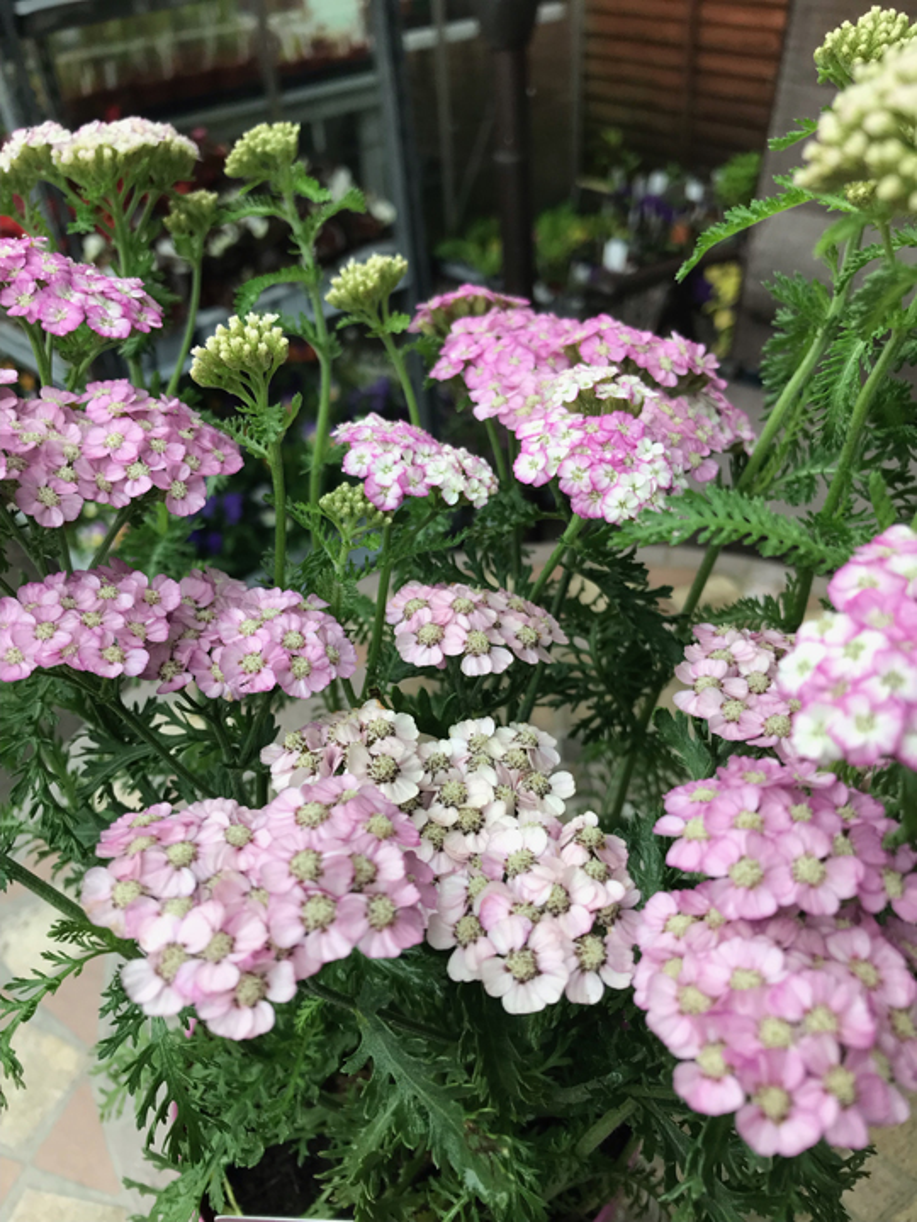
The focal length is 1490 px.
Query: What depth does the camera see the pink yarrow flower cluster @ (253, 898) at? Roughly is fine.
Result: Maybe 27 centimetres.
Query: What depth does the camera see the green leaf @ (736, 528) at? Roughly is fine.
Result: Maybe 30 centimetres.
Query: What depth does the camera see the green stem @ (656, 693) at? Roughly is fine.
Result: Maybe 41 centimetres.
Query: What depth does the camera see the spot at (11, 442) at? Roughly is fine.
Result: Maybe 32 centimetres.
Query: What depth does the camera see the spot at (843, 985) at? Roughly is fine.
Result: Maybe 26 centimetres.
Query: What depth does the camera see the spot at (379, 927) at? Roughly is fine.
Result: Maybe 27 centimetres.
